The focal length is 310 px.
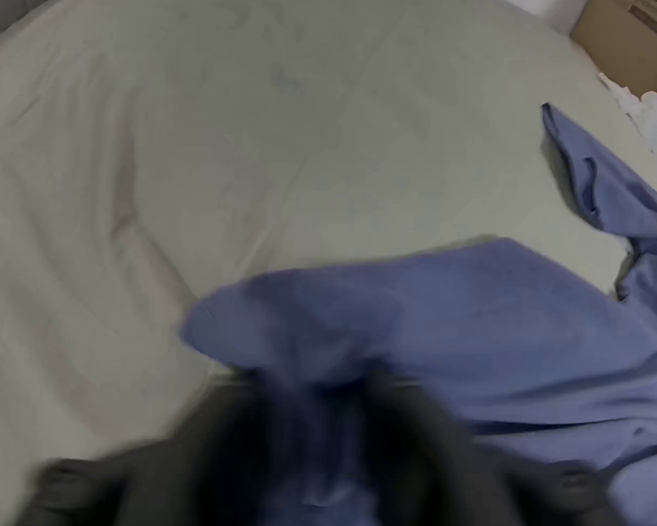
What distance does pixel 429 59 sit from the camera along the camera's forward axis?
0.227 meters

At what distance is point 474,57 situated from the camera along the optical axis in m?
0.253

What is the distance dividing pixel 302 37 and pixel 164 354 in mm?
257

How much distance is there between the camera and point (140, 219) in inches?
4.86

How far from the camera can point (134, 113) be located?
0.151 metres

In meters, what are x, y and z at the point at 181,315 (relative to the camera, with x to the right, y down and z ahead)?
(-0.057, 0.021, 0.110)

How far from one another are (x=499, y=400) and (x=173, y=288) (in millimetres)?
150

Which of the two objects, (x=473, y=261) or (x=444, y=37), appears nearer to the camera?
(x=473, y=261)

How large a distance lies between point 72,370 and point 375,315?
128mm

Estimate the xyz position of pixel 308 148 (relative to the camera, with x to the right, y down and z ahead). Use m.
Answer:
(-0.011, -0.061, 0.155)

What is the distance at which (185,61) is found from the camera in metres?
0.180

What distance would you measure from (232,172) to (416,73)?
177 millimetres

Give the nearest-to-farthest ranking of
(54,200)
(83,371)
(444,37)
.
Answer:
(83,371) → (54,200) → (444,37)

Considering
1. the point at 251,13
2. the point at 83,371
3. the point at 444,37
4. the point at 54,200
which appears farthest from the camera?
the point at 444,37

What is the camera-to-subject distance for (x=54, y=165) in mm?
127

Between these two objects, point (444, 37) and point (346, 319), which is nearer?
point (346, 319)

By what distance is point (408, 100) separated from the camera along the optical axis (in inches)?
7.44

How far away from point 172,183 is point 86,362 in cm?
9.2

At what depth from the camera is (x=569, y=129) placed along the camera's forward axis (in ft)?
0.674

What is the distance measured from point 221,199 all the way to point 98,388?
0.325ft

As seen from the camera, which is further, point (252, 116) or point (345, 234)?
point (252, 116)

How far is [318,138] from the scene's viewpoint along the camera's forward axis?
159mm

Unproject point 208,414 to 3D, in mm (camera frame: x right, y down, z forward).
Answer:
(-32, 42, 73)
